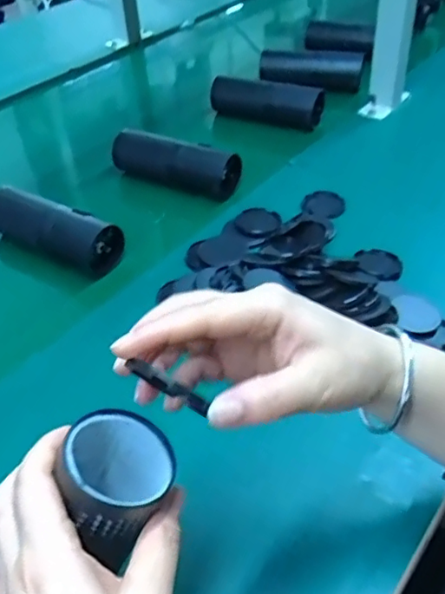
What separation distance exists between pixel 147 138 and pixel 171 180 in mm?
62

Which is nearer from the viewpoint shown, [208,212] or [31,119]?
[208,212]

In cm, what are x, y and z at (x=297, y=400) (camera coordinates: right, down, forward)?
(3.4, 4.7, 26.6)

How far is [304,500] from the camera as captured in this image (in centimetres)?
42.6

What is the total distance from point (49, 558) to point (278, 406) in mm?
113

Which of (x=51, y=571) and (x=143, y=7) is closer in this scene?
(x=51, y=571)

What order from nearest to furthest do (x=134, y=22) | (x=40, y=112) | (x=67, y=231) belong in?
(x=67, y=231) → (x=134, y=22) → (x=40, y=112)

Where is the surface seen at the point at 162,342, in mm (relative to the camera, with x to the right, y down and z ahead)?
(-28, 21, 269)

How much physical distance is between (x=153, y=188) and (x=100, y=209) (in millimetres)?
91

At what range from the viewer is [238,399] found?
0.260 metres

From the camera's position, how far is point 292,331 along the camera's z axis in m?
0.284

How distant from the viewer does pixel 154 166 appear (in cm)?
72.4

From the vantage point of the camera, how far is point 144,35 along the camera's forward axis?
1193 millimetres

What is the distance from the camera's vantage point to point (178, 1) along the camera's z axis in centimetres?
142.0

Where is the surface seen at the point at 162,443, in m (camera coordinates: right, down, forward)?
(-0.030, 0.073, 0.293)

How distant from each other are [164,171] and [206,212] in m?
0.072

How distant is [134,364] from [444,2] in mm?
1408

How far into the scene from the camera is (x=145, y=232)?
75.2 cm

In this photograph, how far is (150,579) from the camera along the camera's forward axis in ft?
0.832

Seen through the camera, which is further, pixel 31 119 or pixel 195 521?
pixel 31 119

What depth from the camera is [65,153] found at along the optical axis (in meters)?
2.118

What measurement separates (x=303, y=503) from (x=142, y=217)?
445mm

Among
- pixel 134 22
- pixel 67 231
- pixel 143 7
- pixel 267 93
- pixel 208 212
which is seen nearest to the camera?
pixel 67 231
